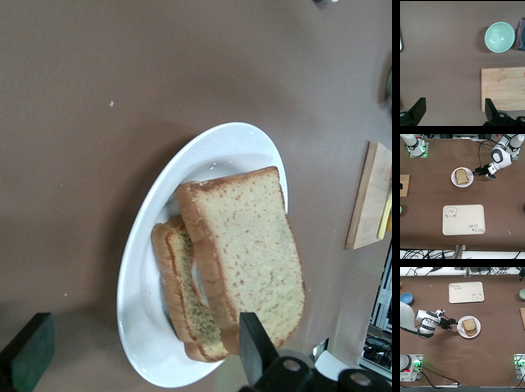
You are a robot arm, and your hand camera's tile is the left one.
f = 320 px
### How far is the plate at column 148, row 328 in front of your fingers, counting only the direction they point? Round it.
5 centimetres.

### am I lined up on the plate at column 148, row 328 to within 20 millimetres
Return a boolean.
False

